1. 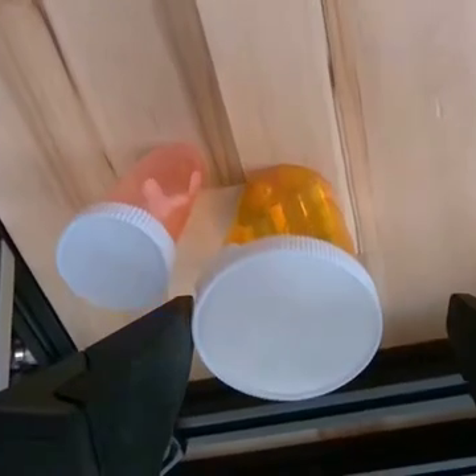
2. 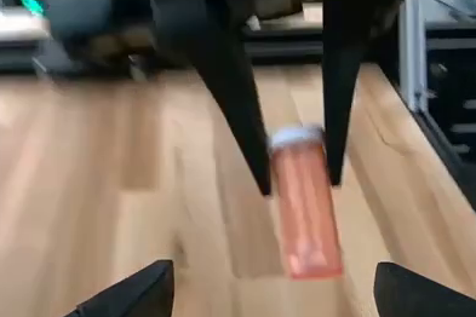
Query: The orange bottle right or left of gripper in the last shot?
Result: right
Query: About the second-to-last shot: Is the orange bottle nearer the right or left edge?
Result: left
